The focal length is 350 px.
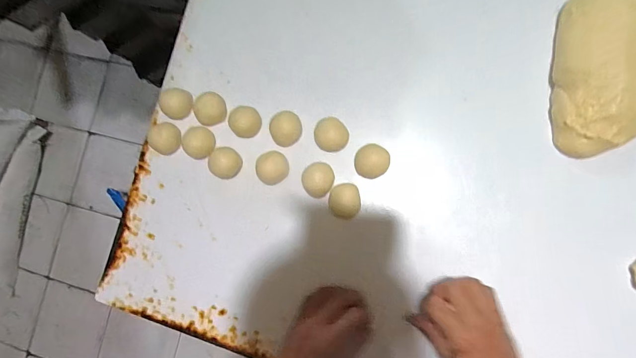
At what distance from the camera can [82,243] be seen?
1.403 meters

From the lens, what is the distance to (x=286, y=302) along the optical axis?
48.9cm

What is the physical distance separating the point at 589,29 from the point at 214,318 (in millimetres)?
599

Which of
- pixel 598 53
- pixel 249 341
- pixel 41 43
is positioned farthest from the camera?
pixel 41 43

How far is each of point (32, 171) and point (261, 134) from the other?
4.304 feet

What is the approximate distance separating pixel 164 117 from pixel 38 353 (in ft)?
4.668

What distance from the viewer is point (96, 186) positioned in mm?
1406

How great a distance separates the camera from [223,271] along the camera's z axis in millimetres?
497

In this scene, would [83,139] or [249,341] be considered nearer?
[249,341]

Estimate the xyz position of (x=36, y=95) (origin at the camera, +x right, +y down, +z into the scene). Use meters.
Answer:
(-1.077, -0.320, 1.344)

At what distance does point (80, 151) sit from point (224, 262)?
1204mm

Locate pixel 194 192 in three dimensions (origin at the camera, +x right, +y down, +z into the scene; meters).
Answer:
(-0.178, 0.019, 0.505)

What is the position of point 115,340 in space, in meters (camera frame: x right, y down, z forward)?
(-0.767, 0.611, 1.331)

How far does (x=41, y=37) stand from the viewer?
1322mm

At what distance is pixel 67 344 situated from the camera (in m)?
1.407

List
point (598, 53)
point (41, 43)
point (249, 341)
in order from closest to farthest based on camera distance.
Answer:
point (598, 53), point (249, 341), point (41, 43)

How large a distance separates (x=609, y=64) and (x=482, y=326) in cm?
33.2

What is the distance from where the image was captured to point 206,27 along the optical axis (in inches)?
20.44

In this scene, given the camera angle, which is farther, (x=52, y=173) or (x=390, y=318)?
(x=52, y=173)

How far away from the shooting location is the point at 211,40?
0.519m

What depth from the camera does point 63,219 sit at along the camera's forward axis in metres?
1.409

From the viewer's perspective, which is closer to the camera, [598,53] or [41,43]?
[598,53]

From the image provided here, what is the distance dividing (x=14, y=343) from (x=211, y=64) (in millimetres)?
1540
